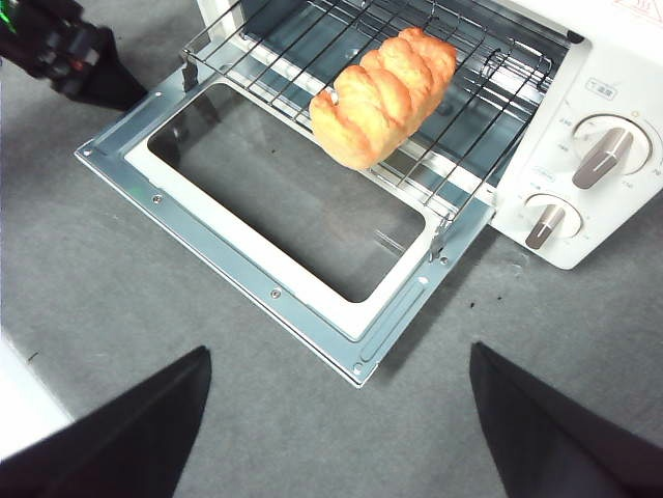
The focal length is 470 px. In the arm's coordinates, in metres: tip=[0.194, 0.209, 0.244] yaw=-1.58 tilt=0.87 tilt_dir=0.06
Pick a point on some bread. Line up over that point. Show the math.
Bread: at (387, 93)
Spot straight below the gripper: (363, 446)
Offset right in the image ~ 0.021 m
Offset up in the image ~ 0.191 m
Image right, in the arm's axes = (cos(yaw), sin(yaw)) = (cos(-1.58), sin(-1.58)) = (-0.009, -1.000)
Image up, in the arm's axes = (-sin(yaw), cos(yaw)) = (1.000, -0.009)
Move = offset right * image right + offset up * image up = 0.021 * (-0.009, -1.000) + 0.191 * (1.000, -0.009) = (0.191, -0.023) m
New position = tip + move = (0.194, 0.209) + (0.191, -0.023) = (0.385, 0.186) m
Length of the move = sqrt(0.191**2 + (-0.023)**2) = 0.192 m
Lined up before moving (within 0.02 m)? 0.192 >= 0.02, so no
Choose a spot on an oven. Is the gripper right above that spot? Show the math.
Oven: at (540, 147)
Spot straight below the gripper: (363, 446)
Offset right in the image ~ 0.105 m
Offset up in the image ~ 0.143 m
Image right, in the arm's axes = (cos(yaw), sin(yaw)) = (cos(-1.58), sin(-1.58)) = (-0.009, -1.000)
Image up, in the arm's axes = (-sin(yaw), cos(yaw)) = (1.000, -0.009)
Move = offset right * image right + offset up * image up = 0.105 * (-0.009, -1.000) + 0.143 * (1.000, -0.009) = (0.142, -0.106) m
New position = tip + move = (0.194, 0.209) + (0.142, -0.106) = (0.336, 0.103) m
Length of the move = sqrt(0.142**2 + (-0.106)**2) = 0.177 m
Lined up (within 0.02 m)? 0.177 >= 0.02, so no
